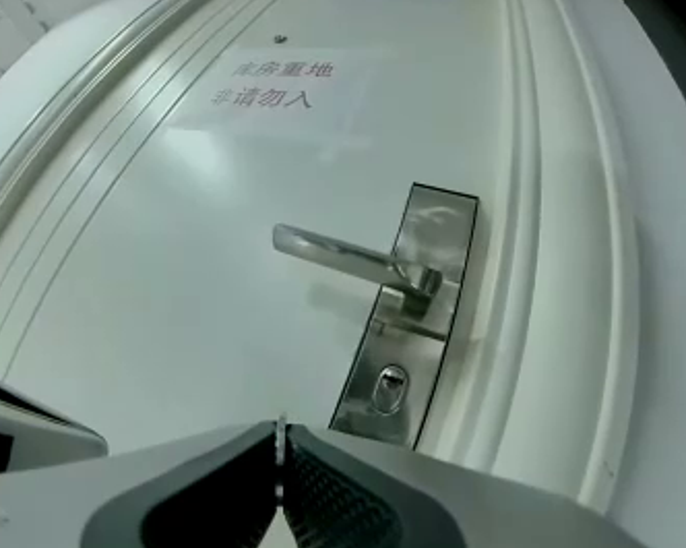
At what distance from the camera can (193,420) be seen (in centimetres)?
25.1

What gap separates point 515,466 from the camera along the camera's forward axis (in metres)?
0.183

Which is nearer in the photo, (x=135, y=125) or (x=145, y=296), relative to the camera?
(x=145, y=296)

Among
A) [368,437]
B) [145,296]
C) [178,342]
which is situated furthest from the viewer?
[145,296]

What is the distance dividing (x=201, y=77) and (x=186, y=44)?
0.725ft

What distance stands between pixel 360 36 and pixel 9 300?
2.501 ft

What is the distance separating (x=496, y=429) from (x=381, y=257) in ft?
0.486

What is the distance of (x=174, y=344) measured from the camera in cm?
28.4

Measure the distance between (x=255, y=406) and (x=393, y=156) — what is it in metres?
0.303

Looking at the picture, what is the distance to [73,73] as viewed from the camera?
53.5 cm

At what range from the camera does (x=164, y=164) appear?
39.9 centimetres

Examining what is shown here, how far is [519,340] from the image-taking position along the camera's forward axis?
0.736ft

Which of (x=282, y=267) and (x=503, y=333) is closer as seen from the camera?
(x=503, y=333)

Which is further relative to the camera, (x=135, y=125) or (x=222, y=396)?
(x=135, y=125)

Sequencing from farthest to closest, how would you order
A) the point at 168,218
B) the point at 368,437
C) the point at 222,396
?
1. the point at 168,218
2. the point at 222,396
3. the point at 368,437

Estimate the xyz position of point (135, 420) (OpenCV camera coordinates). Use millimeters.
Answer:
(-204, 151, 254)

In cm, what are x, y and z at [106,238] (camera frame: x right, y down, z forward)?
(-32.5, -4.9, 35.5)

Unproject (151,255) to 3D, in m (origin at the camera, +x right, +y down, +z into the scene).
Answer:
(-0.230, -0.023, 0.333)

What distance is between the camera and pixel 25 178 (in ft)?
1.444

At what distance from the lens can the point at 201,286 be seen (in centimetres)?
30.8

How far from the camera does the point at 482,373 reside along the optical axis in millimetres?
229

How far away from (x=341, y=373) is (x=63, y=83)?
0.924 m

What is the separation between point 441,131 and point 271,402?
35.5 cm
